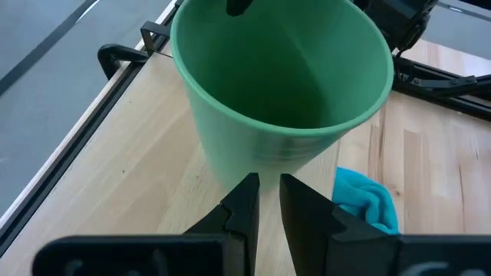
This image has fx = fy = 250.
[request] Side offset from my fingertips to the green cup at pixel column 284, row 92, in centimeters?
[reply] Right 1.3 cm.
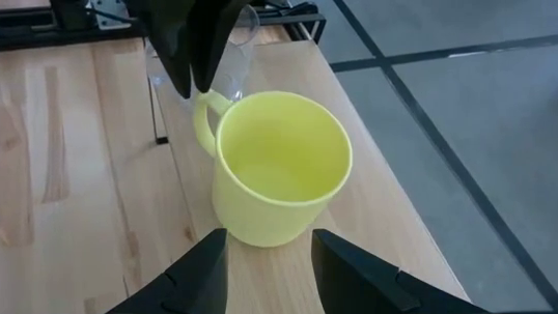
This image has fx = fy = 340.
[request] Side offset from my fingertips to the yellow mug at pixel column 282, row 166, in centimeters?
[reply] Right 1.9 cm.
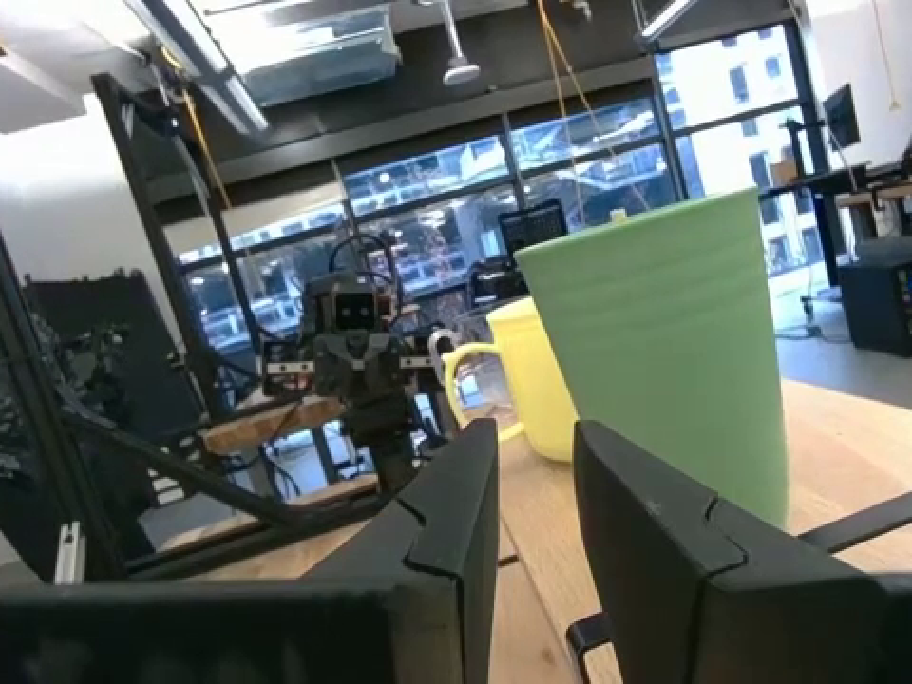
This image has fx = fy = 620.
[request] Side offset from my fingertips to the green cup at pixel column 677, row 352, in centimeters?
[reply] Right 4.6 cm.
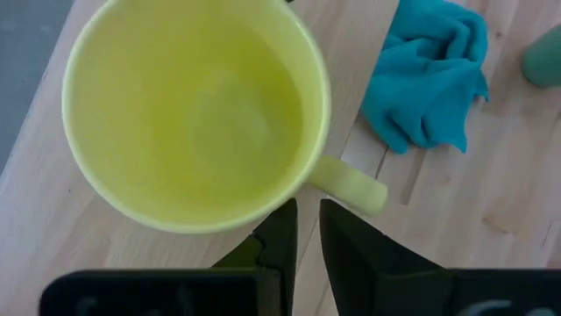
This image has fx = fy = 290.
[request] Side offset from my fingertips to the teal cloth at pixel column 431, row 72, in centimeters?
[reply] Right 13.8 cm.
